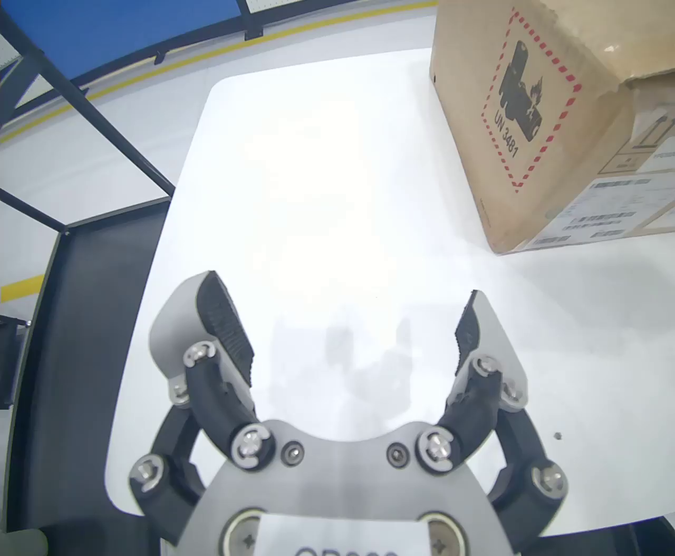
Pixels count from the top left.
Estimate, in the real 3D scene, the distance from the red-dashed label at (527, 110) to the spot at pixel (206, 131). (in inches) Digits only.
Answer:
15.8
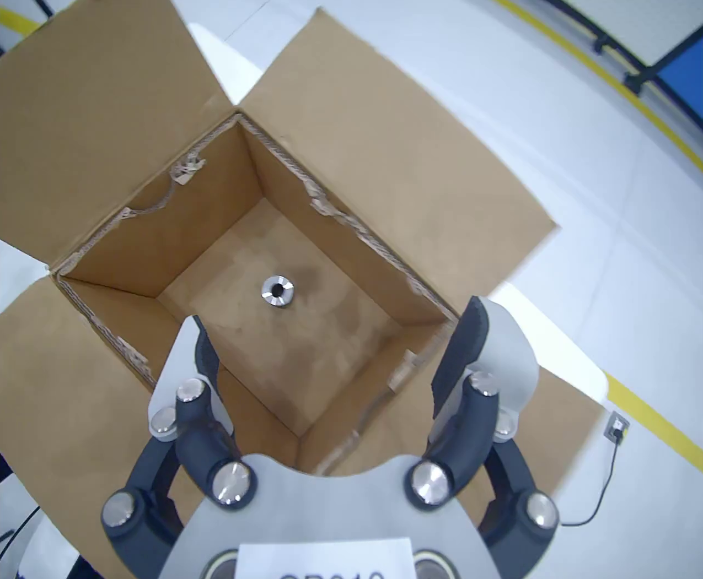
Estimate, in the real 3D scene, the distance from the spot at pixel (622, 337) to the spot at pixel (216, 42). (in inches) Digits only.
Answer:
67.7
